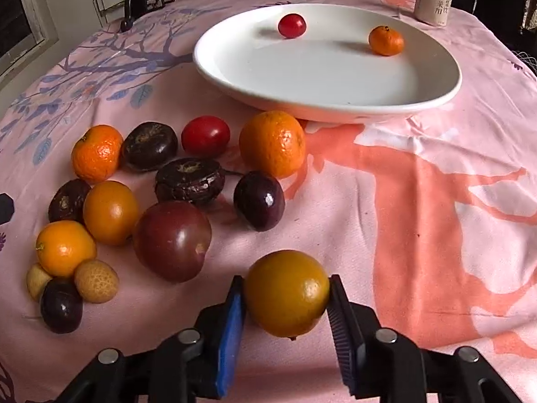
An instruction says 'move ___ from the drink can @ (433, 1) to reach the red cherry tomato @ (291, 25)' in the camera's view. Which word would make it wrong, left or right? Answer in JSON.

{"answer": "right"}

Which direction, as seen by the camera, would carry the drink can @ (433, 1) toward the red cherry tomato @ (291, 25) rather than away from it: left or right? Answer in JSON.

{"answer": "left"}

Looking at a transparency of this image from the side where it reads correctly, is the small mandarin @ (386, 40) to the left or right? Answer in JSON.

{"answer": "right"}

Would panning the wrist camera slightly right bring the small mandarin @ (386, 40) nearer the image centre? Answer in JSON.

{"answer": "yes"}

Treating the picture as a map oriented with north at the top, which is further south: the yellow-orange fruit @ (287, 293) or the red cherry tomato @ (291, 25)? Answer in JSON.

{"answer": "the yellow-orange fruit"}

